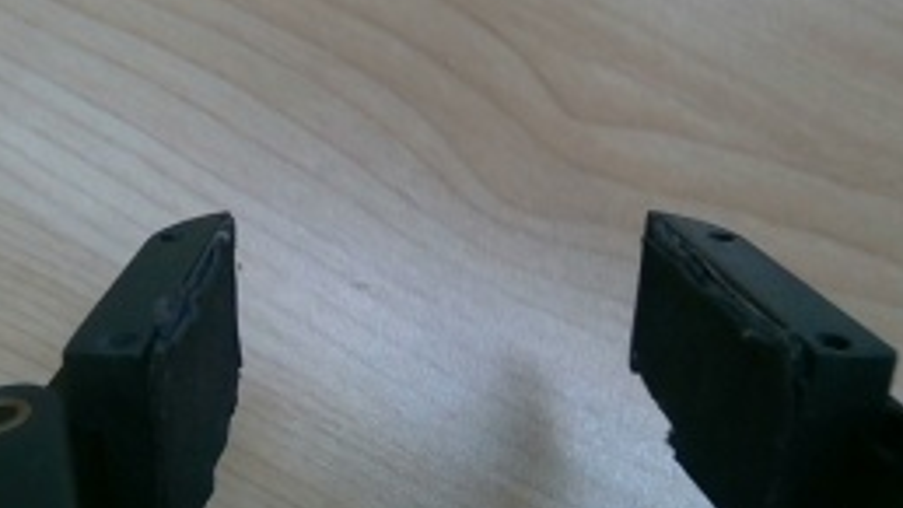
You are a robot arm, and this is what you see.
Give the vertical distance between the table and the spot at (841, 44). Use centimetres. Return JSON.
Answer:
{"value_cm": 0.0}
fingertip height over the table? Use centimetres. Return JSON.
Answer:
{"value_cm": 2.8}
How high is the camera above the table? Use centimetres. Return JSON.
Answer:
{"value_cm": 13.4}
